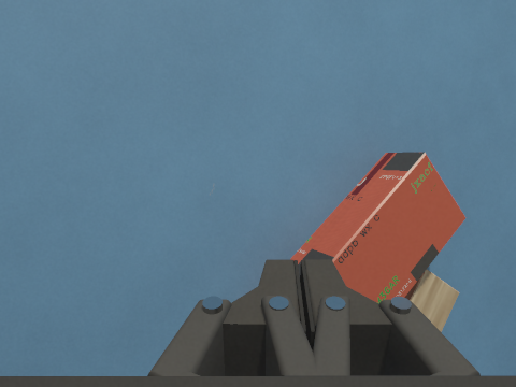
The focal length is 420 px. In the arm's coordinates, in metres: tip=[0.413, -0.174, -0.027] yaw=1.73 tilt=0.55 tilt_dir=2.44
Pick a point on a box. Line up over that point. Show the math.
Box: pixel (387, 227)
Going straight down, the gripper lands at: (229, 247)
Offset right in the image: about 0.059 m
Offset up in the image: about 0.009 m
Image right, in the arm's axes = (cos(yaw), sin(yaw)) = (cos(1.73), sin(1.73)) = (-0.159, 0.987)
Image up, in the arm's axes = (-sin(yaw), cos(yaw)) = (-0.987, -0.159)
Move = offset right * image right + offset up * image up = 0.059 * (-0.159, 0.987) + 0.009 * (-0.987, -0.159) = (-0.018, 0.057) m
Goal = tip + move = (0.413, -0.174) + (-0.018, 0.057) = (0.395, -0.117) m
Length of the move = sqrt((-0.018)^2 + 0.057^2) = 0.060 m
Lined up to begin with (within 0.02 m)? 0.060 >= 0.02, so no
